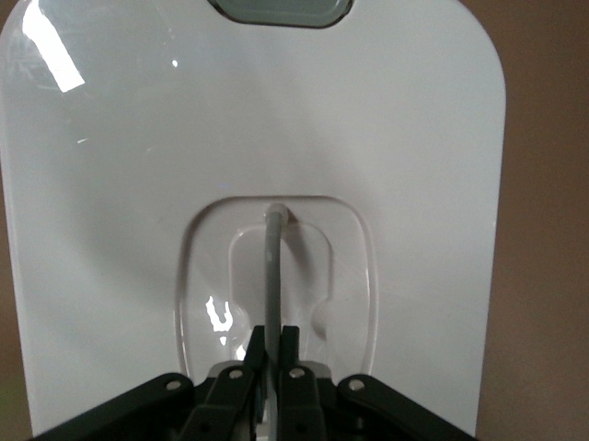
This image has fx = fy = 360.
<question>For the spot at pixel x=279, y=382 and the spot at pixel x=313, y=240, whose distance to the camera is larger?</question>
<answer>the spot at pixel x=313, y=240</answer>
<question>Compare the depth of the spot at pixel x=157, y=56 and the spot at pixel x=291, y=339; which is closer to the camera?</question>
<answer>the spot at pixel x=291, y=339</answer>
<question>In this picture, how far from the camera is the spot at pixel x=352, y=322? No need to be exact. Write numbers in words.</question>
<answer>twenty-two centimetres</answer>
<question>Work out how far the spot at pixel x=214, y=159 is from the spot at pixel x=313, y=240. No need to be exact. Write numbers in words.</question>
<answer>seven centimetres</answer>
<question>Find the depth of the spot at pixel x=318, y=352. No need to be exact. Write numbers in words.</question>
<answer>twenty-two centimetres</answer>
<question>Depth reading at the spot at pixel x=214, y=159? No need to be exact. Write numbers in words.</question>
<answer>twenty centimetres</answer>
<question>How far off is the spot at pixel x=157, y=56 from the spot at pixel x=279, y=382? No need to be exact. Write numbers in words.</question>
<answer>seventeen centimetres</answer>
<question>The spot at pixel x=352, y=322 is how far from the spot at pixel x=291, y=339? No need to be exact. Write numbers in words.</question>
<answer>eight centimetres</answer>
